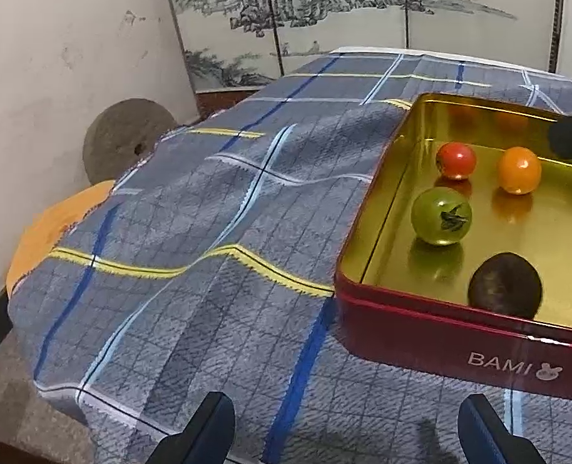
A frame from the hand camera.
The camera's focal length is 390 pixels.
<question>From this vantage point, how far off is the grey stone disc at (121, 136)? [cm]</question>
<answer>144.4 cm.</answer>
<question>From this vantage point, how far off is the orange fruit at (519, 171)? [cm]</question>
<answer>23.8 cm.</answer>
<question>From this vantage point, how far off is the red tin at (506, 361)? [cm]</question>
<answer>13.5 cm.</answer>
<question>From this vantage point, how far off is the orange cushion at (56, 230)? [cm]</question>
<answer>69.8 cm.</answer>
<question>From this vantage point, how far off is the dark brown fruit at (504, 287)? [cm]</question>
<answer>16.2 cm.</answer>
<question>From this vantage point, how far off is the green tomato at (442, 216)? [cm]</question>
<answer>20.6 cm.</answer>
